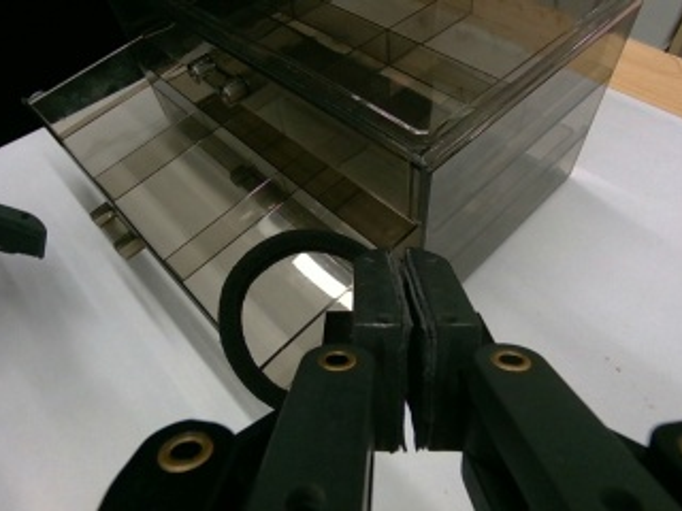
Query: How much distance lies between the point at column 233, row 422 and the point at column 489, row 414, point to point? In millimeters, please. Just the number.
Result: 165
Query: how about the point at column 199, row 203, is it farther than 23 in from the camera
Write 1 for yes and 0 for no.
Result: 0
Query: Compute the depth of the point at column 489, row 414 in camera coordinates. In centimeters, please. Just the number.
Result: 6.4
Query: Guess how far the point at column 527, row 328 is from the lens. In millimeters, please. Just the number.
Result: 214
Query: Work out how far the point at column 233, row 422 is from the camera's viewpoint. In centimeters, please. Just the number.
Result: 20.5
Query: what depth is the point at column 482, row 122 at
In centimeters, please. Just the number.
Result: 14.3
